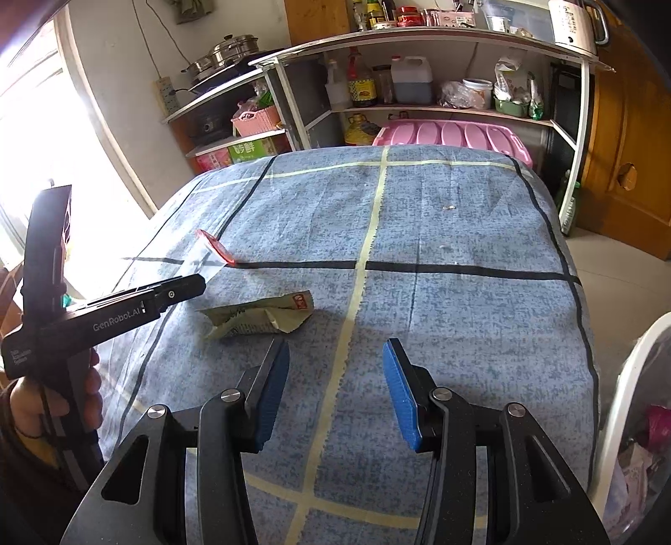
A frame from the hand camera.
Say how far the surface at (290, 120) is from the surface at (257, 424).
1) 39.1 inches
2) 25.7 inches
1
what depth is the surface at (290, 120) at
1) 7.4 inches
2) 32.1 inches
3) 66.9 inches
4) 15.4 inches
2
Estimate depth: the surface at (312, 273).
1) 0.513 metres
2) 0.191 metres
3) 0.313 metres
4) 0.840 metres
2
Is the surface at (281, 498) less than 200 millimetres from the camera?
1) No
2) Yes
2
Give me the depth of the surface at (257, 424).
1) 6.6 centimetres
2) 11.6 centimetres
1
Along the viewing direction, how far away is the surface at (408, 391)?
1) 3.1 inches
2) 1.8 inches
1
